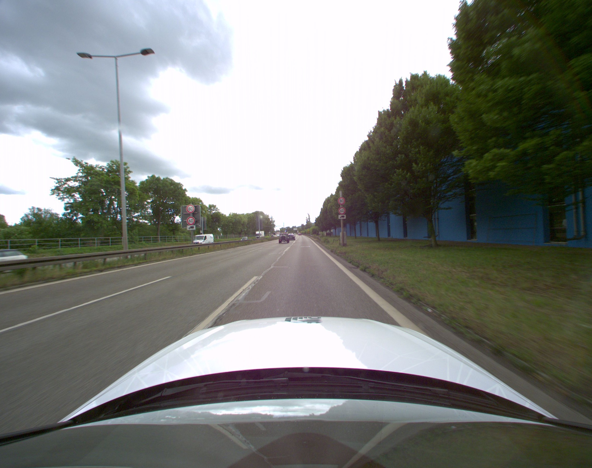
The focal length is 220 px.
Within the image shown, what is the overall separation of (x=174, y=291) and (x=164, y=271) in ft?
13.3

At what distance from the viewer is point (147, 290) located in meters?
6.17

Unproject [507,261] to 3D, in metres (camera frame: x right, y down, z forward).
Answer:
(7.89, 1.07, 8.42)

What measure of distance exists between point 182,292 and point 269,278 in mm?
2734

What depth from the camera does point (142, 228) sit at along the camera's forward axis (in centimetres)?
4040

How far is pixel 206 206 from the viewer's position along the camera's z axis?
71.2m

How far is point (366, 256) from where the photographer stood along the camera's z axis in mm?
12436

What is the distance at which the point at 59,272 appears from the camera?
8.22 m

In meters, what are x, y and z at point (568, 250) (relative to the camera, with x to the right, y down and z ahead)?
(13.40, 0.88, 11.07)

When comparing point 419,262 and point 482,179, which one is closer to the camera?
point 482,179

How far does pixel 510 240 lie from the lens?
1632 centimetres

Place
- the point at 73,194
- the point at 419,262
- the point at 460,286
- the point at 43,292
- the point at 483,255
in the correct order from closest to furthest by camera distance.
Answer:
the point at 460,286 → the point at 43,292 → the point at 419,262 → the point at 483,255 → the point at 73,194

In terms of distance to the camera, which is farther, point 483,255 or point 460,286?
point 483,255

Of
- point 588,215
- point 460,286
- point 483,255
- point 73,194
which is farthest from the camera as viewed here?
point 73,194

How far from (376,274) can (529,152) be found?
5.40 metres

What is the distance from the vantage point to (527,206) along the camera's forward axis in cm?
1497

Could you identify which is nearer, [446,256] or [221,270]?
[221,270]

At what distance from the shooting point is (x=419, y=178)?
1642cm

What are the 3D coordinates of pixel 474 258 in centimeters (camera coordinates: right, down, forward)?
(763, 110, 972)

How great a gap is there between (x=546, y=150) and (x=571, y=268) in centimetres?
385

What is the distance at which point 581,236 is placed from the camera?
39.0 feet

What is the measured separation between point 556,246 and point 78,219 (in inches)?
1936

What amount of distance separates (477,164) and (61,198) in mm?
45533
